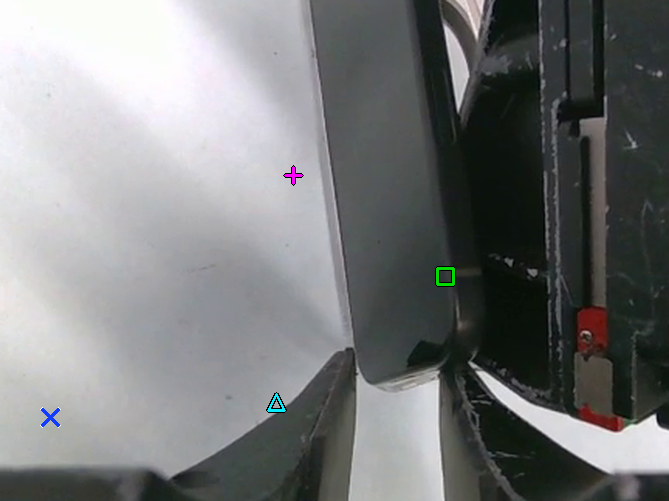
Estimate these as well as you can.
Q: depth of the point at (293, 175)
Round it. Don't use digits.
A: Nineteen centimetres.
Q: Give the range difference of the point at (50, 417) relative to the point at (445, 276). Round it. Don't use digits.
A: Four centimetres.
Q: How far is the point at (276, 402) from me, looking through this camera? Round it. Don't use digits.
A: Seventeen centimetres.
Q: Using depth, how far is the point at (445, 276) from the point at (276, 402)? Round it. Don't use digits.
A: Eight centimetres.
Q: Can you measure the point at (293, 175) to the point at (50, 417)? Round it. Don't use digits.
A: Ten centimetres.
